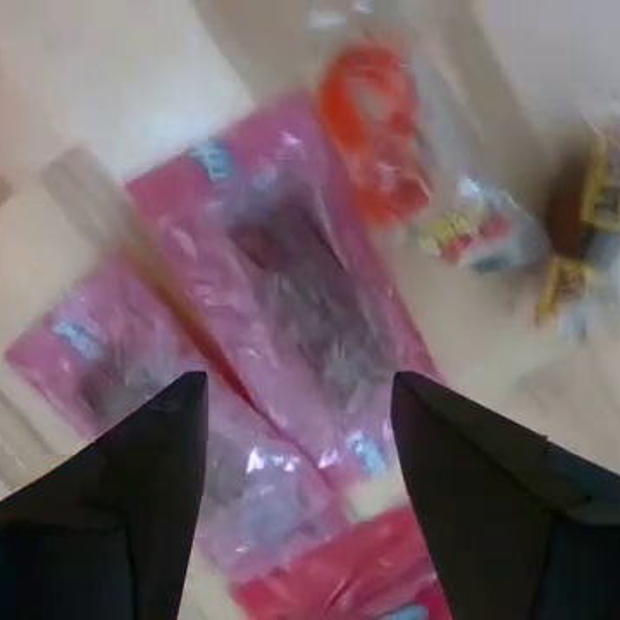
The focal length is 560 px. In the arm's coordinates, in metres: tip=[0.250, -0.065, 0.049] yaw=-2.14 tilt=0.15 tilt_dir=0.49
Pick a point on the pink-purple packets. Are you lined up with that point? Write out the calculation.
Pink-purple packets: at (281, 345)
Spot straight below the gripper: (325, 315)
Offset right in the picture ~ -0.013 m
Offset up in the picture ~ -0.009 m
Picture right, in the arm's axes = (cos(yaw), sin(yaw)) = (cos(-2.14), sin(-2.14)) = (-0.539, -0.842)
Picture up, in the arm's axes = (-sin(yaw), cos(yaw)) = (0.842, -0.539)
Move = offset right * picture right + offset up * picture up = -0.013 * (-0.539, -0.842) + (-0.009) * (0.842, -0.539) = (-0.001, 0.016) m
Target = tip + move = (0.250, -0.065) + (-0.001, 0.016) = (0.249, -0.049) m
Distance to move = sqrt((-0.001)**2 + 0.016**2) = 0.016 m
Lined up (within 0.02 m)? 0.016 < 0.02, so yes
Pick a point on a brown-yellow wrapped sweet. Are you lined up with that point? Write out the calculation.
Brown-yellow wrapped sweet: at (600, 205)
Spot straight below the gripper: (325, 315)
Offset right in the picture ~ 0.071 m
Offset up in the picture ~ 0.034 m
Picture right, in the arm's axes = (cos(yaw), sin(yaw)) = (cos(-2.14), sin(-2.14)) = (-0.539, -0.842)
Picture up, in the arm's axes = (-sin(yaw), cos(yaw)) = (0.842, -0.539)
Move = offset right * picture right + offset up * picture up = 0.071 * (-0.539, -0.842) + 0.034 * (0.842, -0.539) = (-0.010, -0.078) m
Target = tip + move = (0.250, -0.065) + (-0.010, -0.078) = (0.240, -0.143) m
Distance to move = sqrt((-0.010)**2 + (-0.078)**2) = 0.079 m
Lined up (within 0.02 m)? 0.079 >= 0.02, so no
